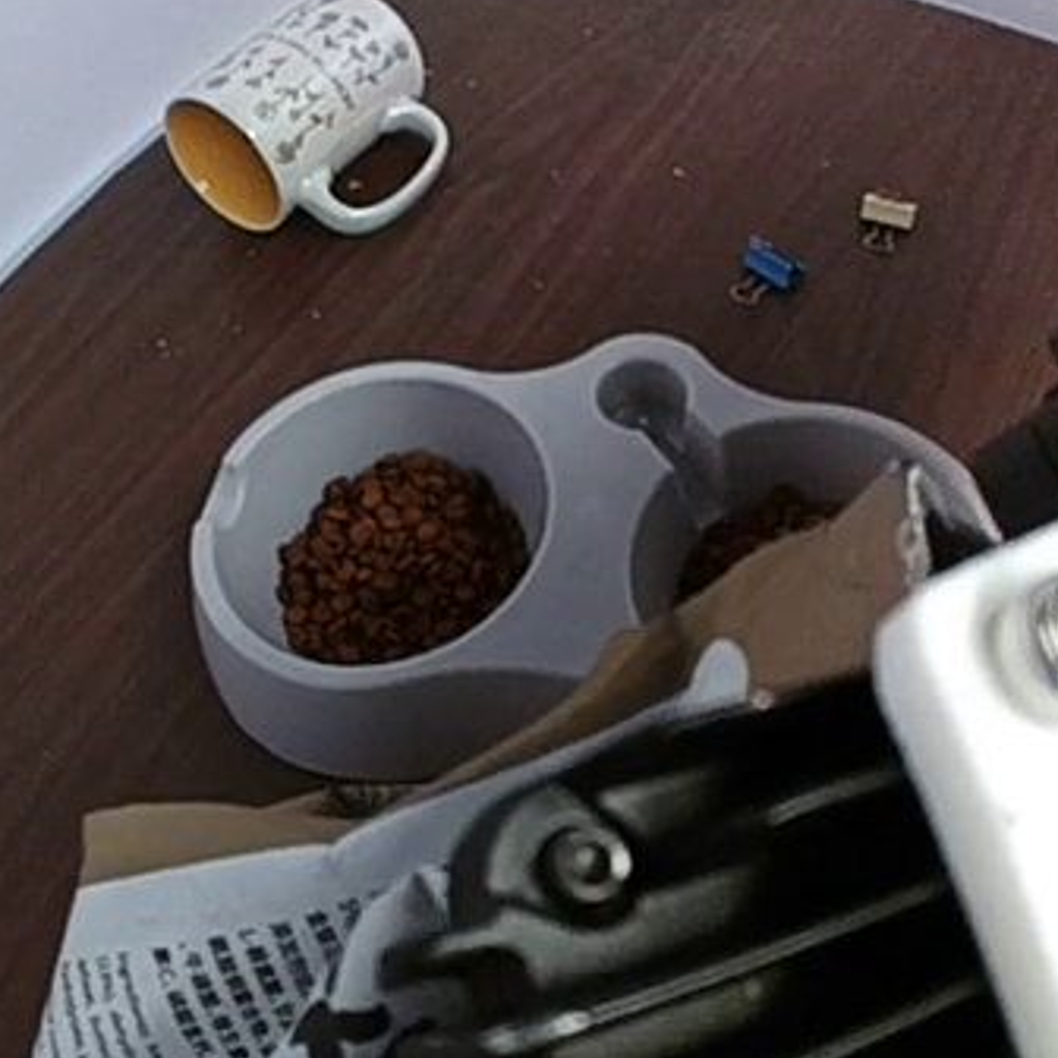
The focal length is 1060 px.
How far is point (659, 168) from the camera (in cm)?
52.5
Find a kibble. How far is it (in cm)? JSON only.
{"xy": [407, 552], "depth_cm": 38.6}
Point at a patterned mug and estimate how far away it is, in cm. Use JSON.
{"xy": [329, 77], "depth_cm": 48.2}
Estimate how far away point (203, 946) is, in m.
0.14
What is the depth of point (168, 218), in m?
0.55
